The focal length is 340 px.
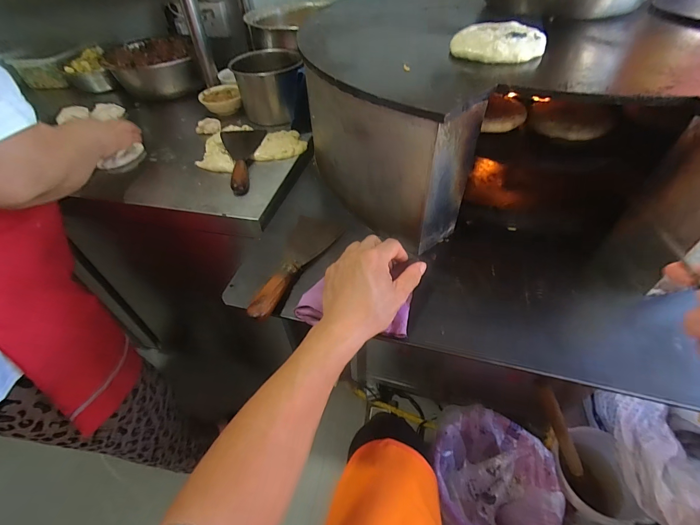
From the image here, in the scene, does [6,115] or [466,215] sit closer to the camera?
[6,115]

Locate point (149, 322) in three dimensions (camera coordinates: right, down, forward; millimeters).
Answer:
(-555, 167, 948)

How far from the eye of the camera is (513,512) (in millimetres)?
729

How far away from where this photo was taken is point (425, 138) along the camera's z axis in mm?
353

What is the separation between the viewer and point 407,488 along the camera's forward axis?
467 millimetres

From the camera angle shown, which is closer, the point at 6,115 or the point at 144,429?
the point at 6,115

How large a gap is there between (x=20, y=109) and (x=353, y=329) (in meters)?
0.415

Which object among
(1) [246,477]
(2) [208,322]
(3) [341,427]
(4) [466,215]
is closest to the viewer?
(1) [246,477]

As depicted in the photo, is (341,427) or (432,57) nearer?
(432,57)

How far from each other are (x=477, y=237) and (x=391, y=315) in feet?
0.661

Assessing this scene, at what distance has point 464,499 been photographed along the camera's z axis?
2.423 ft

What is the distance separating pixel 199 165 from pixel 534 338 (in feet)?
1.896

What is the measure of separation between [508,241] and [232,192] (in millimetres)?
424

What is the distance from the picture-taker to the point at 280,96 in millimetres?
669

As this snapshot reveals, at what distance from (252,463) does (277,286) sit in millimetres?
192

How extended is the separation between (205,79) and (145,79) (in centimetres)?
14.1

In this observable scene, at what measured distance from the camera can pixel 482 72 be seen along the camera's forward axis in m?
0.379

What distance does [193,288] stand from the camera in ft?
3.431

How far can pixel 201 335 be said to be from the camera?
3.727 feet

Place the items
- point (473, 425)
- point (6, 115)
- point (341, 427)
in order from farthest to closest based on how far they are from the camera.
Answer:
1. point (341, 427)
2. point (473, 425)
3. point (6, 115)

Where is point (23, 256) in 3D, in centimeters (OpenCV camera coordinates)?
(-46.6, -0.9, 48.8)

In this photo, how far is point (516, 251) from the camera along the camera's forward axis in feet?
1.508

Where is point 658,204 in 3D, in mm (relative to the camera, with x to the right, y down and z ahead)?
(333, -62, 369)
